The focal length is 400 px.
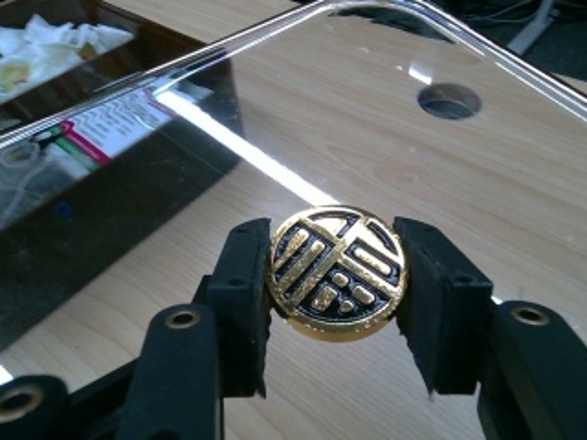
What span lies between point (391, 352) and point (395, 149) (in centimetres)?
15.1

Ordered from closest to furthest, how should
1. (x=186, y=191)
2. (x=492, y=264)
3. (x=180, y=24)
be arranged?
(x=492, y=264), (x=186, y=191), (x=180, y=24)

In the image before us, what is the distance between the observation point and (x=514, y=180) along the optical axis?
0.26 meters

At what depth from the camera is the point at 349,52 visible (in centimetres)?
37.7

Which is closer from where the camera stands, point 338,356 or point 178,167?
point 338,356

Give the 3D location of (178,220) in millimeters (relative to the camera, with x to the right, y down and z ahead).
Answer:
(-74, 1, 259)

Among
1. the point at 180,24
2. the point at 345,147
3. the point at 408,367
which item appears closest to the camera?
the point at 408,367

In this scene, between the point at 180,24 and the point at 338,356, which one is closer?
the point at 338,356

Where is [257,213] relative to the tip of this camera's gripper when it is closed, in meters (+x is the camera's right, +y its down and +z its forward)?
(-0.033, -0.011, 0.146)

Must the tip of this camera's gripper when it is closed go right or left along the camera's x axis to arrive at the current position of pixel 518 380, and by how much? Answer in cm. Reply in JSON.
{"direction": "right", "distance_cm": 2.3}

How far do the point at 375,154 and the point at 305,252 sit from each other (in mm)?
206

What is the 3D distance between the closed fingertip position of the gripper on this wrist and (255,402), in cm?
11.1

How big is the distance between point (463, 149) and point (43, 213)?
0.26 metres

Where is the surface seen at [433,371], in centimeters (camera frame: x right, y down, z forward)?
(2.7, 2.9, 7.6)

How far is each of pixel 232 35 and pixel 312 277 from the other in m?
0.35

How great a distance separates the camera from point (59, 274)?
21.3cm

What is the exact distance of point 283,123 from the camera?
31.5 centimetres

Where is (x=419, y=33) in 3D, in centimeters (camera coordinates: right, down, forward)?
(12.4, -18.4, 39.0)

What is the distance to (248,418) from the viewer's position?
18.2cm

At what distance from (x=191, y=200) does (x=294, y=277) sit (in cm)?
18.9

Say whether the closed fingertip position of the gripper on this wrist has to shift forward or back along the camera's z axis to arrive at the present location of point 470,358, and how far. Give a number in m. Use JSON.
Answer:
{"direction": "back", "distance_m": 0.039}

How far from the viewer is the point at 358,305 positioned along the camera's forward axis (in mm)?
87

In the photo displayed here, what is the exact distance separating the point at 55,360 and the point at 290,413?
0.12m

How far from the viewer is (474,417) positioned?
6.92 inches

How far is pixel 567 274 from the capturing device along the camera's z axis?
0.22 m

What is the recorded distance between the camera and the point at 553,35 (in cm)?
160.7

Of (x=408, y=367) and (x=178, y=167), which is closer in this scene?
(x=408, y=367)
